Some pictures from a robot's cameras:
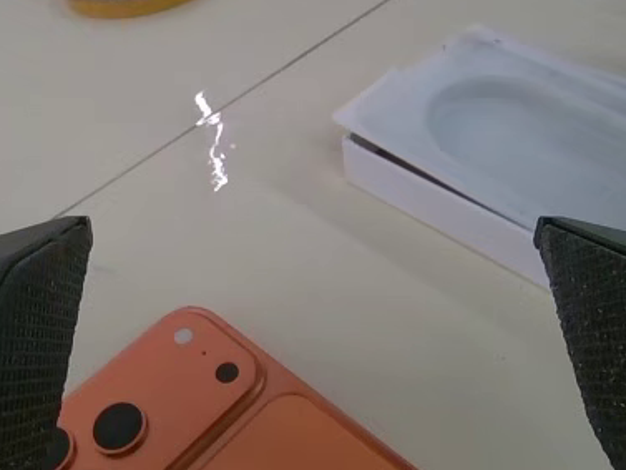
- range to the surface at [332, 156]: 27.1 centimeters
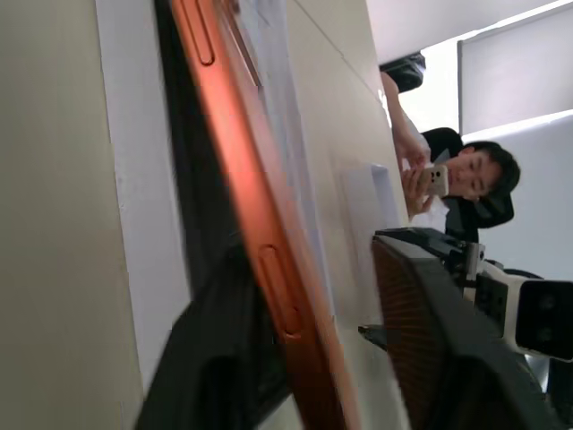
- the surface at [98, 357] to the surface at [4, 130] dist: 5.5 centimeters
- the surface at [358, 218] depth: 31.7 centimeters
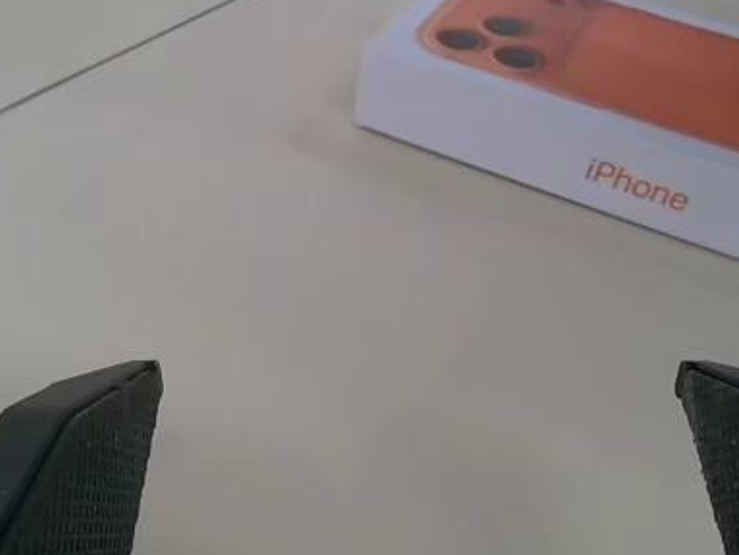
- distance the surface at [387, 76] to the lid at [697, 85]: 10.0 centimeters
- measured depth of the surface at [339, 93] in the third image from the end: 30.1 centimeters
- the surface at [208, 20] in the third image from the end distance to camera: 36.7 centimeters
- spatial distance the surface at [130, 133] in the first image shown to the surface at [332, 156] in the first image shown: 9.9 centimeters
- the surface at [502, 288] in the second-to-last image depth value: 23.1 centimeters
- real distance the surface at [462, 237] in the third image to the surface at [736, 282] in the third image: 8.0 centimeters
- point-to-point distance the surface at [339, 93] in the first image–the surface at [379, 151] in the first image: 6.5 centimeters
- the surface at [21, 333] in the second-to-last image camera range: 6.9 centimeters
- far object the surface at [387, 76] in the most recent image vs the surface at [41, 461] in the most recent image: the surface at [387, 76] in the most recent image
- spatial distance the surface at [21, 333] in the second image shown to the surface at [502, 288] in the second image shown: 25.6 centimeters
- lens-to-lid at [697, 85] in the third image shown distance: 24.7 centimeters
